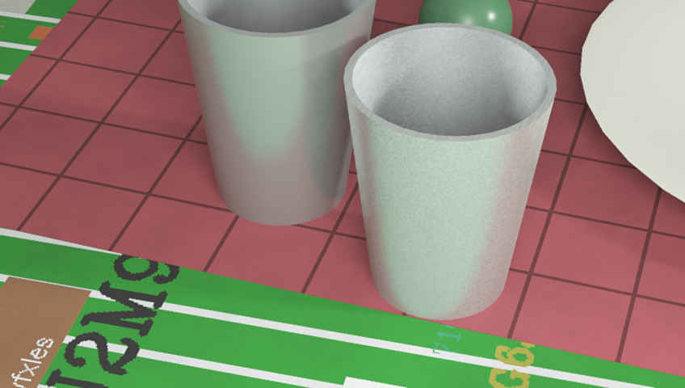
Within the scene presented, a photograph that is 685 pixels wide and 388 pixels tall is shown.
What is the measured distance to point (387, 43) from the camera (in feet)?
1.751

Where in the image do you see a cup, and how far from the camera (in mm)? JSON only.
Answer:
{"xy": [445, 183], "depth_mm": 497}

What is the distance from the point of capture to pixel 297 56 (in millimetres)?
530

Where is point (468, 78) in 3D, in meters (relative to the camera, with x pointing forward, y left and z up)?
(0.547, -0.047, 0.043)

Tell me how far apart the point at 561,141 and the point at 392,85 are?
121mm

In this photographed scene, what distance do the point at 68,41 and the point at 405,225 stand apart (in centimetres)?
24.9

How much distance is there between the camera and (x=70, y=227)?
58.8cm

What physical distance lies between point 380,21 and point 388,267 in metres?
0.205

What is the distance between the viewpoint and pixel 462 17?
651 mm

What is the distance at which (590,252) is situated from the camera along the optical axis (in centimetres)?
57.8

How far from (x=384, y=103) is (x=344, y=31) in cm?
3.1

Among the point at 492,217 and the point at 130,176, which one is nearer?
the point at 492,217

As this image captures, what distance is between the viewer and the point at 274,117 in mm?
549

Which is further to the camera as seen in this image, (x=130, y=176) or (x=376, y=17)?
(x=376, y=17)

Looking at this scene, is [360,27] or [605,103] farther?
[605,103]

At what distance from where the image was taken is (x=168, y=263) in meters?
0.572

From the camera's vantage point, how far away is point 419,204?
1.662 ft

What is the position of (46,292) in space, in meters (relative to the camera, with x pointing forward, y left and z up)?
(0.559, 0.112, -0.037)
